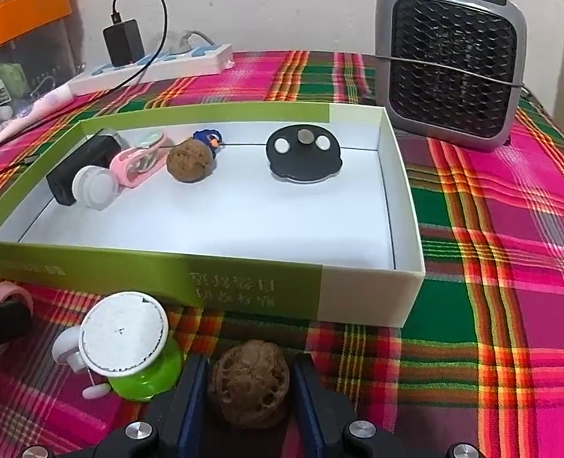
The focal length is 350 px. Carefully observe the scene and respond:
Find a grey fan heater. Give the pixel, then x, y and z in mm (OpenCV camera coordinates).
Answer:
(452, 67), at (122, -118, 208)

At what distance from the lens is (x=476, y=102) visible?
216 millimetres

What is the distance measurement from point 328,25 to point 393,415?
1.841 ft

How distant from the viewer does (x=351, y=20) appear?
488 millimetres

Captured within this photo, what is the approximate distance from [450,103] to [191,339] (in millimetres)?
236

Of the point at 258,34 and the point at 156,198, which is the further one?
the point at 258,34

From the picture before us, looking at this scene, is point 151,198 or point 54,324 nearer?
point 54,324

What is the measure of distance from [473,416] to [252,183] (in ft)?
0.572

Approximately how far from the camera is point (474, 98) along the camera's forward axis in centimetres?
21.7

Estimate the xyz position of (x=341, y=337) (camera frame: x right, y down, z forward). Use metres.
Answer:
(0.025, 0.043, 0.135)

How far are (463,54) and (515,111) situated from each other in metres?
0.060

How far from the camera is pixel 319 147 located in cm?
21.1

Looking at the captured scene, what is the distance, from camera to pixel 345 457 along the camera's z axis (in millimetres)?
68

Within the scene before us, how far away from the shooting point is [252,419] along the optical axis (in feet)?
0.310

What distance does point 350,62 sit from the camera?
0.432m

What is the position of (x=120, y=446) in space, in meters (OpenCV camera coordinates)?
(-0.036, 0.049, 0.062)

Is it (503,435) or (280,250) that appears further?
(280,250)

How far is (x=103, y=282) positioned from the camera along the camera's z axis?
0.145 meters
